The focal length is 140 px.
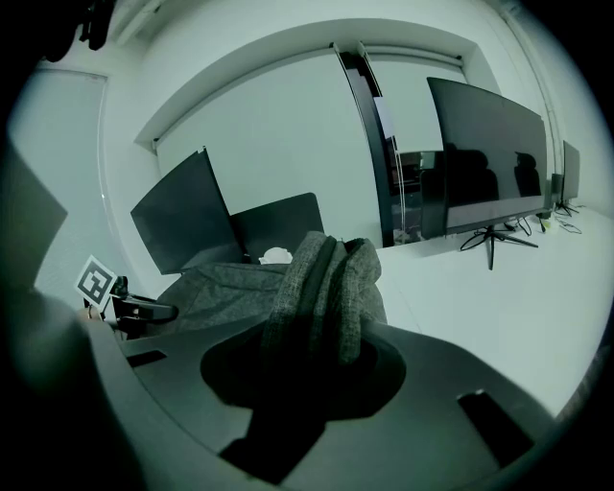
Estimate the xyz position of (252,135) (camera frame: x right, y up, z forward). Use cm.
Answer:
(-25.4, 51.8, 57.6)

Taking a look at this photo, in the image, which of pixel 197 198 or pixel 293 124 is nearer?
pixel 197 198

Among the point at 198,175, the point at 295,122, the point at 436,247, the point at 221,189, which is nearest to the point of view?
the point at 198,175

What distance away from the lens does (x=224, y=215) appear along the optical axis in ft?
1.227

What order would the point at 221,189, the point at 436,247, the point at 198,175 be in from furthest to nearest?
the point at 221,189 > the point at 436,247 > the point at 198,175

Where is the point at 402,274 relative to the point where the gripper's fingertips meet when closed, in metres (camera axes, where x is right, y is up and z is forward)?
(0.265, -0.029, 0.238)

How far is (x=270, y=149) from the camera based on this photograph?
591 millimetres

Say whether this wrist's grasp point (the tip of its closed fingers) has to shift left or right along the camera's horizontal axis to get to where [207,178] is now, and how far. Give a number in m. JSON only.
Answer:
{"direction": "left", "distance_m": 0.261}

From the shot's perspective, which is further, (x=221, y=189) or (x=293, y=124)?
(x=221, y=189)

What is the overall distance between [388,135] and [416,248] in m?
0.526

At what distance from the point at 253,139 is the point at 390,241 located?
2.772 feet

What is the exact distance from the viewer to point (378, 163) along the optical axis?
57.0 cm

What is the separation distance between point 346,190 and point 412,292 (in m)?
0.487

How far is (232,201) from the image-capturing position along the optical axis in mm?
708

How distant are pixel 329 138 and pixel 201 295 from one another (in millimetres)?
714

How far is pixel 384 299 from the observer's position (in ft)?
0.968

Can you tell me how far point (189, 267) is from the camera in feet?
1.657

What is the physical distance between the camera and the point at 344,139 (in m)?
0.534

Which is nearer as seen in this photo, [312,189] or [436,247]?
[436,247]

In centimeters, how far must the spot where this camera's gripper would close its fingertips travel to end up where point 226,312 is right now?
21.1

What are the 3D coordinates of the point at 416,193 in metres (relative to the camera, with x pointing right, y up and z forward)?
(0.554, 0.255, 0.603)

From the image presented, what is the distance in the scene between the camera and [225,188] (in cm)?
68.6

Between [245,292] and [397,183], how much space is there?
0.772 meters

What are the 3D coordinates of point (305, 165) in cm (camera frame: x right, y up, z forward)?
(-0.3, 35.0, 59.8)

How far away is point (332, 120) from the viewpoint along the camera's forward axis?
0.510 metres

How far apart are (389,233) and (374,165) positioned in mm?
335

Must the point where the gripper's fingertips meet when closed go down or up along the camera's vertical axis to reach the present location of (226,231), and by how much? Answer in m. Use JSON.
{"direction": "up", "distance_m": 0.090}
